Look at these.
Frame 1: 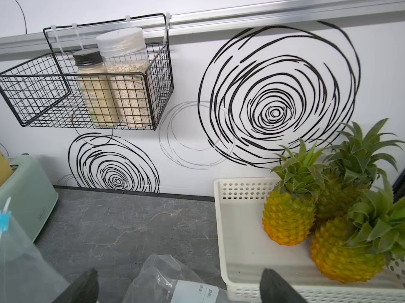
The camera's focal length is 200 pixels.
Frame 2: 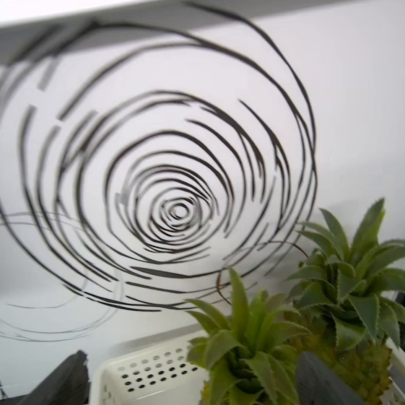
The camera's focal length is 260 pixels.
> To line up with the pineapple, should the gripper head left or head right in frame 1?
right
